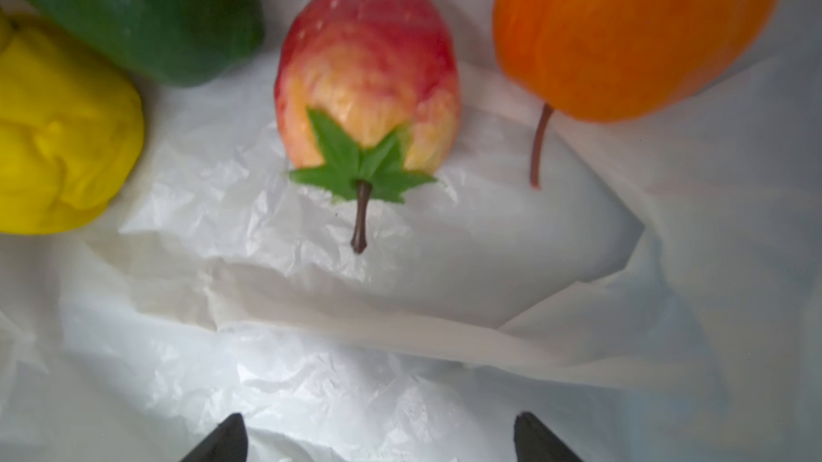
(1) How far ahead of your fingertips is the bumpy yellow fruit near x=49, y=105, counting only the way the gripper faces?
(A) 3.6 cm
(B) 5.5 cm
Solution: B
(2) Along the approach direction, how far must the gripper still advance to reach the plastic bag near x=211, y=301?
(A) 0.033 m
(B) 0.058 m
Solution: B
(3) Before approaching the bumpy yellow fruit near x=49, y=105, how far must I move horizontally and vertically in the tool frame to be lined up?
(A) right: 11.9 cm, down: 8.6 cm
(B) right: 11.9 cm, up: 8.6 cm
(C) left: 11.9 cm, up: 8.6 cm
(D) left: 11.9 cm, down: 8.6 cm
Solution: C
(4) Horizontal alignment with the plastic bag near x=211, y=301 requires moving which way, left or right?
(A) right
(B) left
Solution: B
